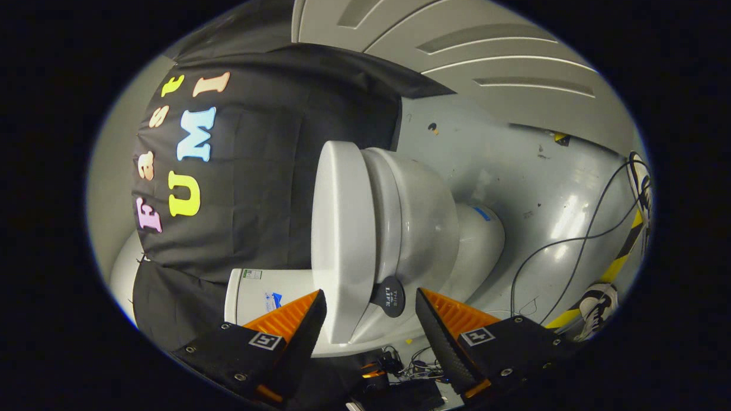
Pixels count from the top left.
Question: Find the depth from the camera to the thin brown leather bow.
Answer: No thin brown leather bow in this image.

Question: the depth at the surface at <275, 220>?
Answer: Approximately 1.021 meters.

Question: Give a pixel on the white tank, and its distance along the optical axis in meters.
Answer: <257, 293>, 0.421 meters

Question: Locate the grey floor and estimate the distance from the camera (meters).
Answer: <521, 168>, 0.374 meters

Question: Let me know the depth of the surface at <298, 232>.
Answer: Approximately 1.085 meters.

